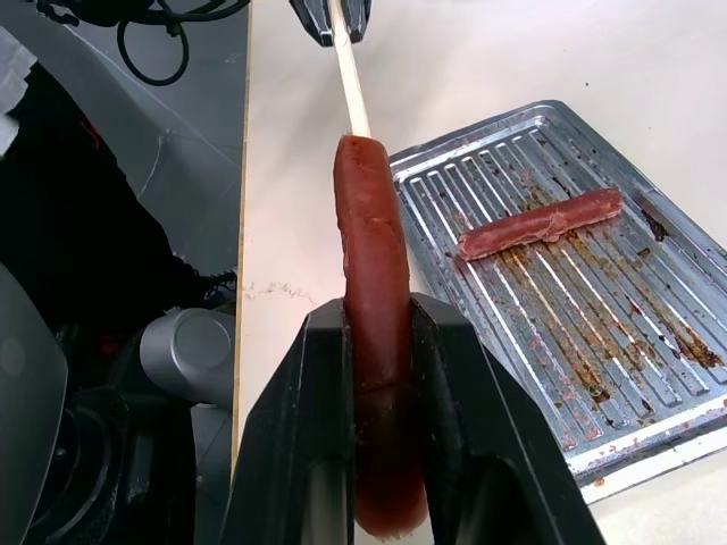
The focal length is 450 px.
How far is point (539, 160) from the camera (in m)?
0.286
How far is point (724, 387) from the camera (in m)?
0.197
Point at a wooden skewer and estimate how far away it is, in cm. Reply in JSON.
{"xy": [342, 40], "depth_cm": 13.1}
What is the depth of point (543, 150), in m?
0.290
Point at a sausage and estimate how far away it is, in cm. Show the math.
Location: (543, 224)
Opposite edges: (458, 252), (621, 200)
Size in pixels = √((621 - 458)² + (252 - 200)²) = 171 px
Real size ≈ 9.2 cm
Depth = focal length × real size / size in pixels = 450 × 9.2 / 171 = 24.2 cm
